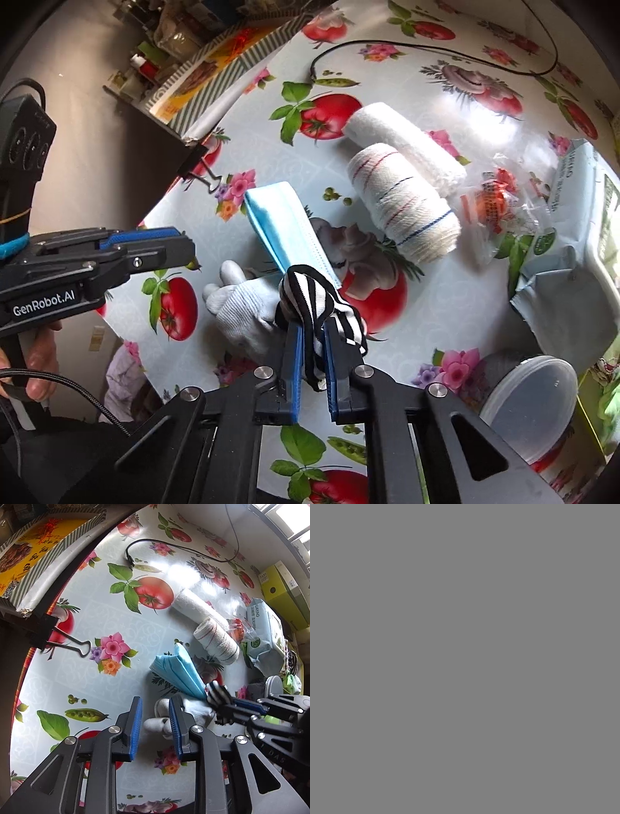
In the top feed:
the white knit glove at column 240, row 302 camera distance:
14.0 cm
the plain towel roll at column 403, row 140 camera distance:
14.7 cm
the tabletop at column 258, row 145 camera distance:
22.3 cm
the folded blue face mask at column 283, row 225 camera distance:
14.4 cm
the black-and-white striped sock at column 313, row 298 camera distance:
11.7 cm
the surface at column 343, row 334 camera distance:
10.7 cm
